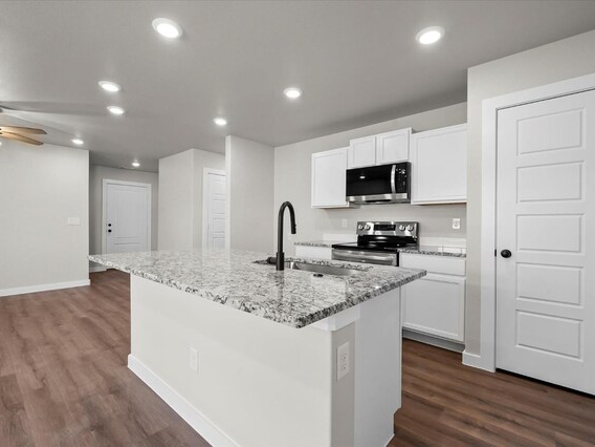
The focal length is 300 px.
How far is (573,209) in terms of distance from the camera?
2.08m

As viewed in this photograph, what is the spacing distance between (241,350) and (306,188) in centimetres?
355

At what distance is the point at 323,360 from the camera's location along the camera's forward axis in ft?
3.48

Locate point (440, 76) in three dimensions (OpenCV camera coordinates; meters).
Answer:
(1.26, -1.30, 2.63)

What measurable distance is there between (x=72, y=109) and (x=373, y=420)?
13.8 ft

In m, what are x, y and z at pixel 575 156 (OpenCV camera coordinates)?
(1.92, -0.46, 2.07)

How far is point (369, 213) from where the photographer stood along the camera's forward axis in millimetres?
3990

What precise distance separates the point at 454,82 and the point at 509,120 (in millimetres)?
677

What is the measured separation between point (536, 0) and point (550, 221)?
142cm

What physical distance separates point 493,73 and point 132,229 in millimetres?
7448

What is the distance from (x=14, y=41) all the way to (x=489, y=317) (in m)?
4.12

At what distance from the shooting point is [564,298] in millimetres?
2122

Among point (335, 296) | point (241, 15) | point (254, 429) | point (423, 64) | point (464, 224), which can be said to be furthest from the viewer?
point (464, 224)

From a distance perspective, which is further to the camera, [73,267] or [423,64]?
[73,267]

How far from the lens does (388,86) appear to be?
284cm

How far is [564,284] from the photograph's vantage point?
2120 mm

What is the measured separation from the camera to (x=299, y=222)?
16.1ft

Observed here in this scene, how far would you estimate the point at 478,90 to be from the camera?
247 cm

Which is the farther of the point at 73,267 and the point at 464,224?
the point at 73,267

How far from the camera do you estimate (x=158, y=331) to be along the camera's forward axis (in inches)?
79.5

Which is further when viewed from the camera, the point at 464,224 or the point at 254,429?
the point at 464,224

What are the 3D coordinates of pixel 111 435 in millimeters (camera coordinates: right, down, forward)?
(-1027, 1170, 1633)

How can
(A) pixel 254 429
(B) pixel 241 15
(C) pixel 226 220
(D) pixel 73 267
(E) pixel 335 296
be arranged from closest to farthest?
(E) pixel 335 296
(A) pixel 254 429
(B) pixel 241 15
(C) pixel 226 220
(D) pixel 73 267
